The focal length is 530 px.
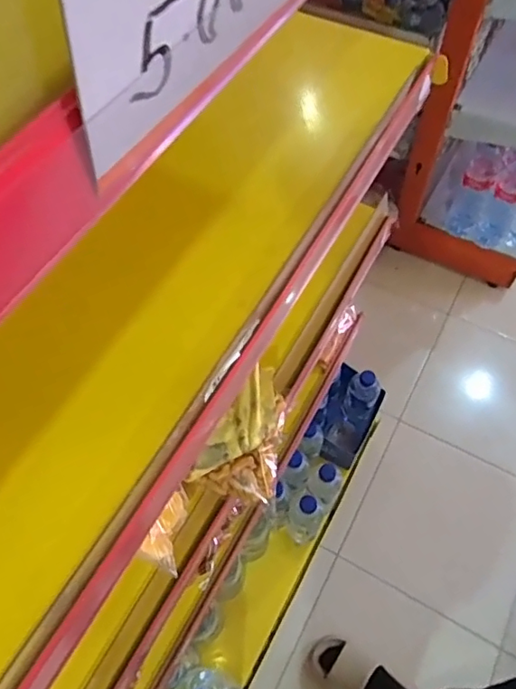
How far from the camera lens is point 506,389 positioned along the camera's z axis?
5.764 feet

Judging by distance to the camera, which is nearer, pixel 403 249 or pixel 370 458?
pixel 370 458

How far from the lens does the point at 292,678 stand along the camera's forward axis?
1.178 metres

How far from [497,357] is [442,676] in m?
0.970

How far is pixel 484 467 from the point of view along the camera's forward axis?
143.2 cm

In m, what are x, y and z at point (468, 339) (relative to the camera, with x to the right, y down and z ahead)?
(0.697, -0.017, 1.773)

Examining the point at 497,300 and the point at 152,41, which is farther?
the point at 497,300

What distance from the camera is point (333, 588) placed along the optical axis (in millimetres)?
1283

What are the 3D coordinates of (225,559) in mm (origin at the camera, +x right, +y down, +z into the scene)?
(-48, 314, 784)

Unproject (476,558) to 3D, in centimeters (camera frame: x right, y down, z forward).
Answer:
(54.4, 53.2, 133.7)

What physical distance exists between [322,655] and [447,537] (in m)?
0.431

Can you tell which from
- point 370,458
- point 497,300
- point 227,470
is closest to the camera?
point 227,470

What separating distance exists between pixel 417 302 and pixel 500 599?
90.4 cm

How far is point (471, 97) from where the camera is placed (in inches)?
57.59

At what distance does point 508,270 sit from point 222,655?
4.506ft

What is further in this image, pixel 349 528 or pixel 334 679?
pixel 349 528

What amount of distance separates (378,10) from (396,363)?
1032 millimetres

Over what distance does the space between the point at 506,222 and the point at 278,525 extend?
112.7 centimetres

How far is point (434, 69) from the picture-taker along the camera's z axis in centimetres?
58.8

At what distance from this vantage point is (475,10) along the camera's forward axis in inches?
46.30

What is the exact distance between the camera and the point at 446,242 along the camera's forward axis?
1724 millimetres

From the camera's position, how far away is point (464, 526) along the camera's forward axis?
1.369m

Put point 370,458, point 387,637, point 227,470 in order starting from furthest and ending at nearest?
point 370,458 → point 387,637 → point 227,470
